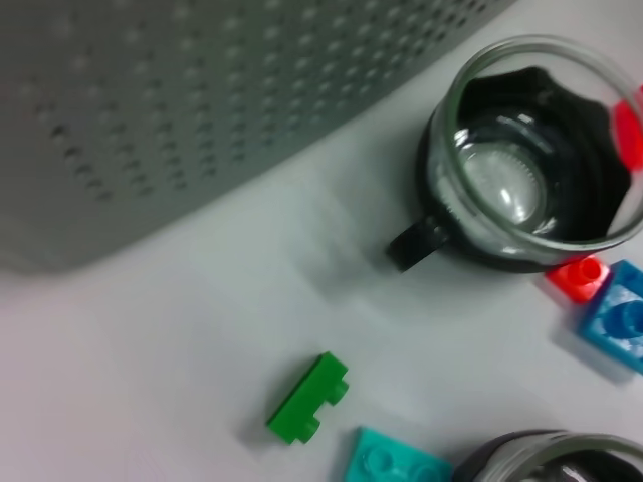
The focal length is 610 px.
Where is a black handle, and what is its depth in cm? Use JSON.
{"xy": [425, 236], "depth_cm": 20.0}
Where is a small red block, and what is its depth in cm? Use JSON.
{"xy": [579, 278], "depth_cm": 23.1}
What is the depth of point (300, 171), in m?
0.237
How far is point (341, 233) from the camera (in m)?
0.232
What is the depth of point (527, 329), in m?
0.232
